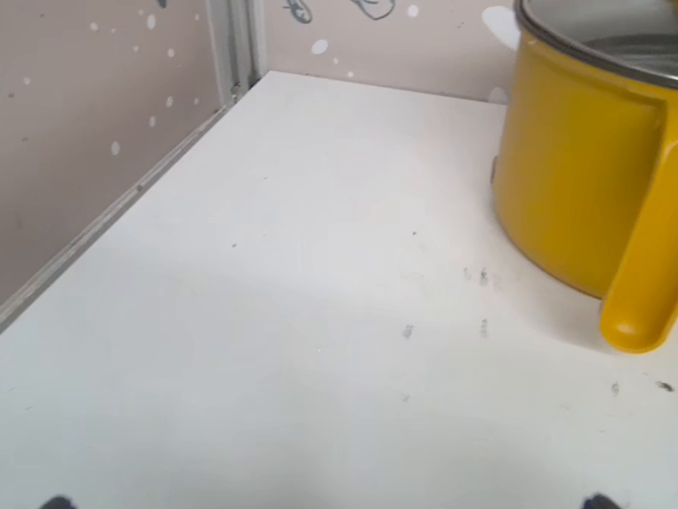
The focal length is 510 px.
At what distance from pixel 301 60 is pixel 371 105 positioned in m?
0.127

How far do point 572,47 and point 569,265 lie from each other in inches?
4.24

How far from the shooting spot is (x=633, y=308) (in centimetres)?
21.6

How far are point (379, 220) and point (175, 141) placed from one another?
0.253 meters

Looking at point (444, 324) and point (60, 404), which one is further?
point (444, 324)

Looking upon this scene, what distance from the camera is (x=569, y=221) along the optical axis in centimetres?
26.2

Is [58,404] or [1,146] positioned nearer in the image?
[58,404]

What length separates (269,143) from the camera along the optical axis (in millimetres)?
402

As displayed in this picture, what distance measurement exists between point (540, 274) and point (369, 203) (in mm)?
116

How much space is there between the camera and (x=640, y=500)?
0.681ft

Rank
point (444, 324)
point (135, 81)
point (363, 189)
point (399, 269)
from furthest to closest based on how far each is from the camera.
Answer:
point (135, 81)
point (363, 189)
point (399, 269)
point (444, 324)

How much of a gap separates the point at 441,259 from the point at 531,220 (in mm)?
54

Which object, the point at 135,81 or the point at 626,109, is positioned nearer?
the point at 626,109

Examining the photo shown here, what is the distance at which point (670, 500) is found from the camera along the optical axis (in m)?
0.208

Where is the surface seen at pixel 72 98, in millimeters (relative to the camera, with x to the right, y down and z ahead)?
(-194, -106, 359)

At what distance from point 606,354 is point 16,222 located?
36.6cm

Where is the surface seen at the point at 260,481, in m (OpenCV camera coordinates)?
(-0.032, 0.086, 0.210)

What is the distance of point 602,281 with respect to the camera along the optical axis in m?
0.268

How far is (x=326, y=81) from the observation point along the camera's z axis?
0.487m

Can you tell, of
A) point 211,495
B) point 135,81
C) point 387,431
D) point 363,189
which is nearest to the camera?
point 211,495

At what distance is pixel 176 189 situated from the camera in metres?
0.357

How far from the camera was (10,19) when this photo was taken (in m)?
0.301

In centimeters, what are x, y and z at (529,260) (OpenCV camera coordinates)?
(11.3, 0.3, 30.6)
